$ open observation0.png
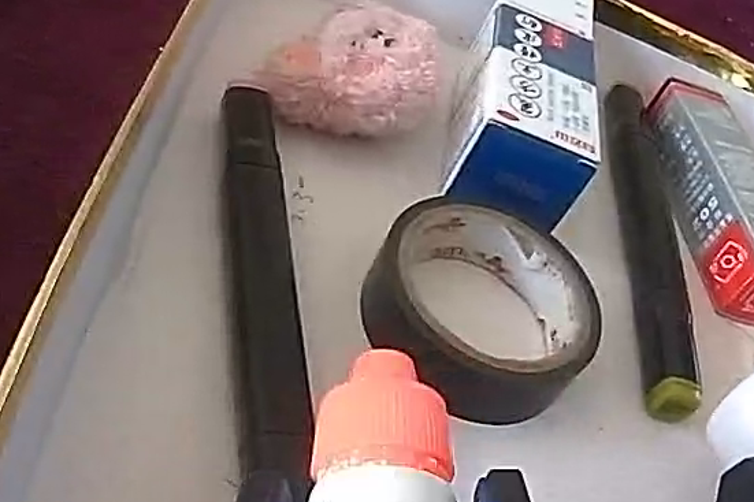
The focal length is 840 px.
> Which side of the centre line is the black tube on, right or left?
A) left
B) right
B
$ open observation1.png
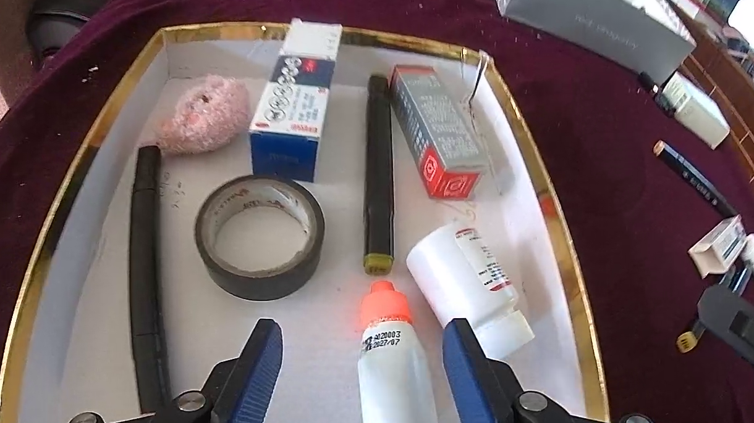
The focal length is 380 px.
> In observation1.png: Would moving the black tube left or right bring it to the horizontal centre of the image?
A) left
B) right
B
